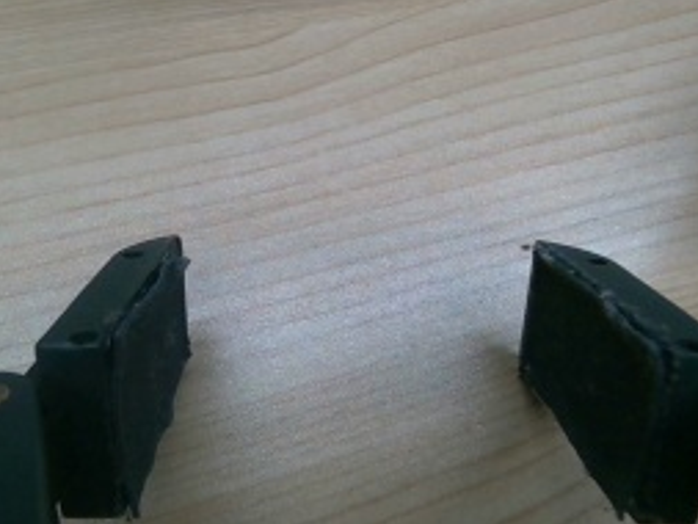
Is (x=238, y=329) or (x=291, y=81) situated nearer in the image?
(x=238, y=329)

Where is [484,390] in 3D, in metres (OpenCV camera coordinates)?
(0.023, 0.022, 0.108)

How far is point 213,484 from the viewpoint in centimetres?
9.6

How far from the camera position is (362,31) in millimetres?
151

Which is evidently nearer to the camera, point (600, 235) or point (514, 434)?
point (514, 434)

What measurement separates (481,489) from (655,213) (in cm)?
6.9

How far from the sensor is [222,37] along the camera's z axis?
146 millimetres

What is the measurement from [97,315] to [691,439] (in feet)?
0.22

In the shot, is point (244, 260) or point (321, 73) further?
point (321, 73)

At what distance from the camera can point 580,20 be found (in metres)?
0.16

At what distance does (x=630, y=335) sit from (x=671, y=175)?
3.09 inches

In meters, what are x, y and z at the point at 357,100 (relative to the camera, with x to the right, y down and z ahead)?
(0.002, -0.037, 0.139)

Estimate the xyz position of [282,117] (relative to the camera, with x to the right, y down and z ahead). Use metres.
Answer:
(-0.015, -0.033, 0.135)

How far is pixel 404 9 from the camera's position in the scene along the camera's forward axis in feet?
0.51

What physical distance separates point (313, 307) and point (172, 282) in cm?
3.4

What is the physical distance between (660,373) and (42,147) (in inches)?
4.81

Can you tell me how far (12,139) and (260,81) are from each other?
0.189ft

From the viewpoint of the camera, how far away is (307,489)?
0.10 metres

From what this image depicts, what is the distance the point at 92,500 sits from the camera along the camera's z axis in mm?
67

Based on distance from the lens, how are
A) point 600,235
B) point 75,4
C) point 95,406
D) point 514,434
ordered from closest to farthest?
1. point 95,406
2. point 514,434
3. point 600,235
4. point 75,4

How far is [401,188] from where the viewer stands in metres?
0.13

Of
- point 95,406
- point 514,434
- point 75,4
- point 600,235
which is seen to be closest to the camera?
point 95,406

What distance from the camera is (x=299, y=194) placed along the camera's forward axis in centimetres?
12.5
